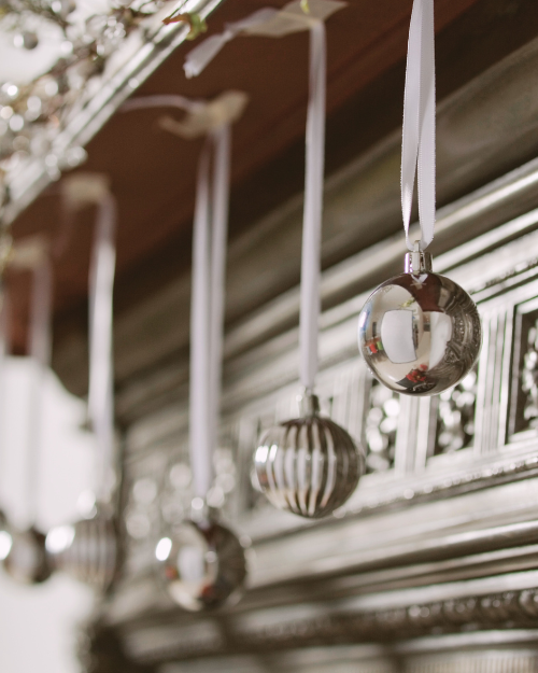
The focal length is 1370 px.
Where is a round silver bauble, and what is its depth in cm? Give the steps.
Pixel: (420, 331)
Opposite edges: (415, 244), (422, 395)
Span in pixels = sqrt((422 - 415)^2 + (395 - 244)^2) = 151 px
Real span ≈ 6.1 cm
Depth = focal length * real span / span in pixels = 1370 * 6.1 / 151 = 55.3 cm
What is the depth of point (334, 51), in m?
0.705
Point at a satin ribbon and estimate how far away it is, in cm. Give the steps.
Pixel: (310, 165)
Opposite edges: (274, 10), (310, 391)
Span in pixels = sqrt((310 - 274)^2 + (391 - 10)^2) = 383 px
Real span ≈ 18.6 cm
Depth = focal length * real span / span in pixels = 1370 * 18.6 / 383 = 66.5 cm
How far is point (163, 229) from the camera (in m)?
0.952
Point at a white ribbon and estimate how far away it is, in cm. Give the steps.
Pixel: (209, 306)
Opposite edges: (199, 496), (218, 128)
Span in pixels = sqrt((218 - 199)^2 + (496 - 128)^2) = 368 px
Real span ≈ 21.3 cm
Depth = focal length * real span / span in pixels = 1370 * 21.3 / 368 = 79.3 cm
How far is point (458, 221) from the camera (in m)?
0.706
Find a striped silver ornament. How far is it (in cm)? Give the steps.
Pixel: (308, 463)
Opposite edges: (302, 397), (315, 518)
Span in pixels = sqrt((315 - 302)^2 + (518 - 397)^2) = 122 px
Real span ≈ 5.5 cm
Depth = focal length * real span / span in pixels = 1370 * 5.5 / 122 = 61.8 cm
